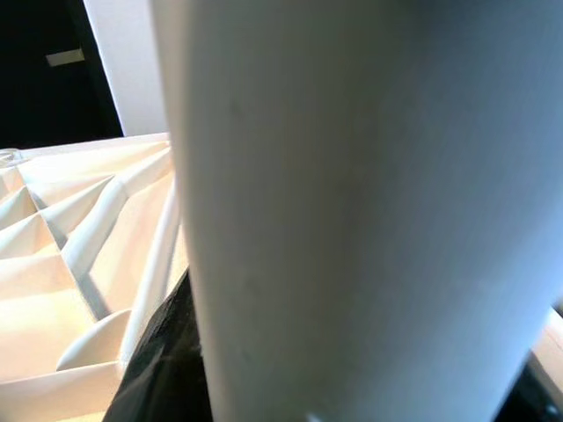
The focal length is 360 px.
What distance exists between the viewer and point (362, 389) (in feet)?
0.203

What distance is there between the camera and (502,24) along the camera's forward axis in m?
0.045

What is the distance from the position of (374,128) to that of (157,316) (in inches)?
2.16

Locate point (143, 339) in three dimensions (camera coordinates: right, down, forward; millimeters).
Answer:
(-27, 25, 66)

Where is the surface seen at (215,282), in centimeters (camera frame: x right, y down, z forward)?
(-1.2, 1.4, 6.4)

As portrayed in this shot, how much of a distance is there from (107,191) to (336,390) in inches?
12.44

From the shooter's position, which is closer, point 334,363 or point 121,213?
point 334,363

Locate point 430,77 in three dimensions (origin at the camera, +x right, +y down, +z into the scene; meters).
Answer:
(0.019, -0.016, 0.046)

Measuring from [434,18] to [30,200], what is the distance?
38.5 centimetres

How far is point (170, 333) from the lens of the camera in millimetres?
67

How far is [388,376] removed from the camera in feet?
0.200

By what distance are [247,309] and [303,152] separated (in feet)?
0.094

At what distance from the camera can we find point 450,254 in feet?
0.175

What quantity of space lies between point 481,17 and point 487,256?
34mm

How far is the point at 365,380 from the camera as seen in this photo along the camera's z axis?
61mm

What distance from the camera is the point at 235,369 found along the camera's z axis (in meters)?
0.065

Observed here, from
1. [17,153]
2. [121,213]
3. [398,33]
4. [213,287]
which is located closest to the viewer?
[398,33]

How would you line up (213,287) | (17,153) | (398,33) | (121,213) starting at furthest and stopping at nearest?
(17,153)
(121,213)
(213,287)
(398,33)

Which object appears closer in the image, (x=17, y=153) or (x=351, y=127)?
(x=351, y=127)

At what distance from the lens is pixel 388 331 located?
0.188 feet

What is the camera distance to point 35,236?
0.887 feet

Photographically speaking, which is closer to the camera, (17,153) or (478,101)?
(478,101)
